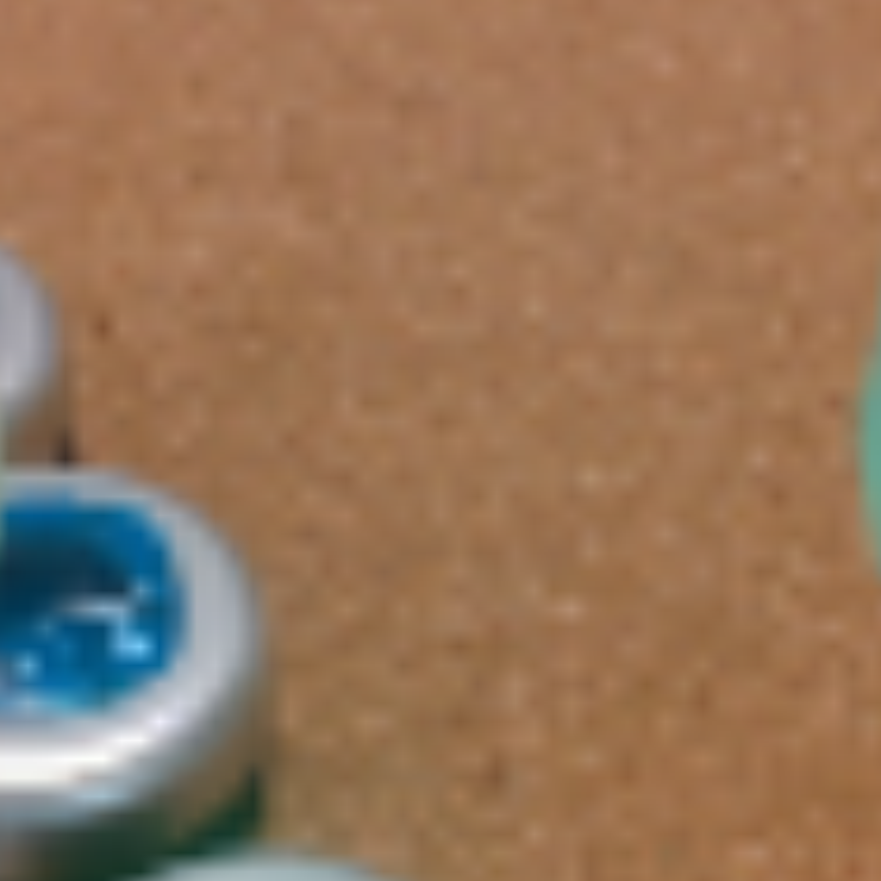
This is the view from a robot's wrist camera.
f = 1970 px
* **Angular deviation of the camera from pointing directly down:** 47°
